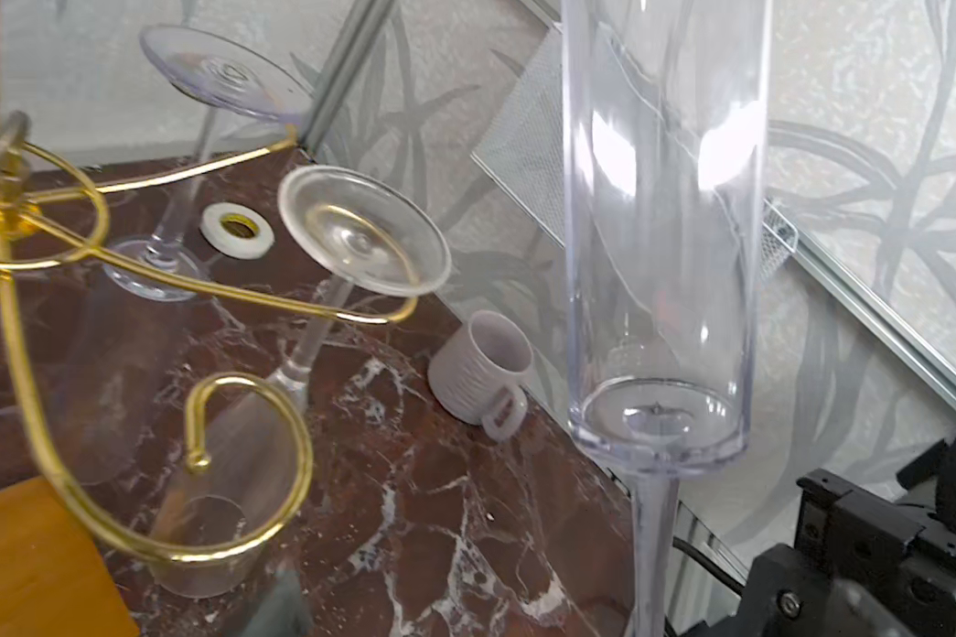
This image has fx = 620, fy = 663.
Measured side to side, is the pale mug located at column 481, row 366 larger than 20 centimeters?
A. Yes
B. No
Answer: B.
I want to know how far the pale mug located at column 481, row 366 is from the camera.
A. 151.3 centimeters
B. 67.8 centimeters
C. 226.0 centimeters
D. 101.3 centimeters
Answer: B.
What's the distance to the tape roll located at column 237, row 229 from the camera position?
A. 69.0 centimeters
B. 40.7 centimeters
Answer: A.
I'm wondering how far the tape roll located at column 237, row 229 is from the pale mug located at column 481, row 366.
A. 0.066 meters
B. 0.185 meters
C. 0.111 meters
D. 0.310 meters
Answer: D.
